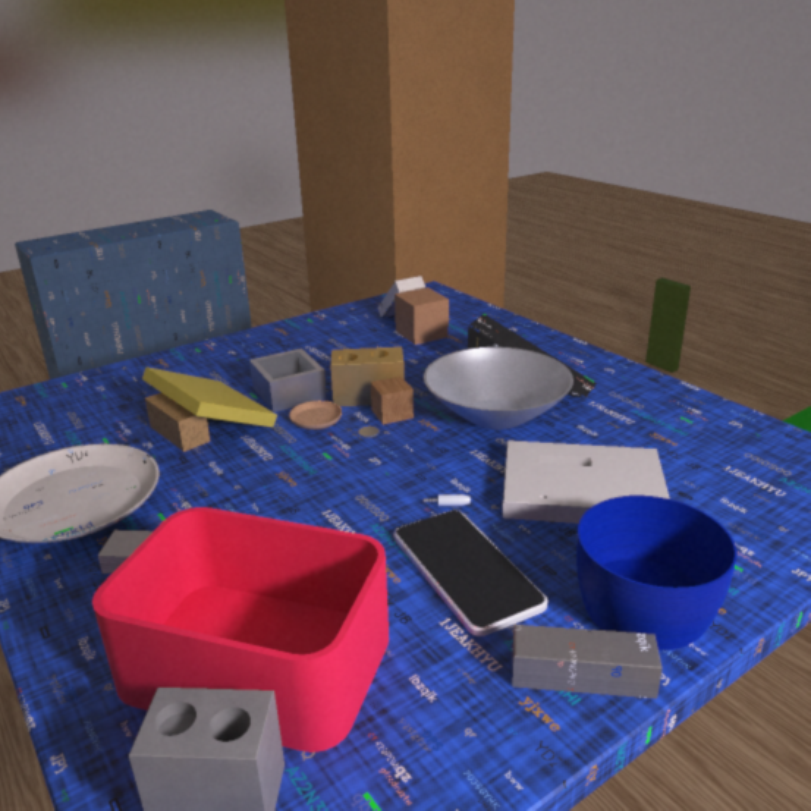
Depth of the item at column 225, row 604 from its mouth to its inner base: 7.3 cm
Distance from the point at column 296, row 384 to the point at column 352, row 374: 6.7 cm
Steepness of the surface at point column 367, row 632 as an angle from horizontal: 90 degrees
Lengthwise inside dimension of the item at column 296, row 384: 6.1 cm
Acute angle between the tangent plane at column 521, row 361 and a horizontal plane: 50 degrees
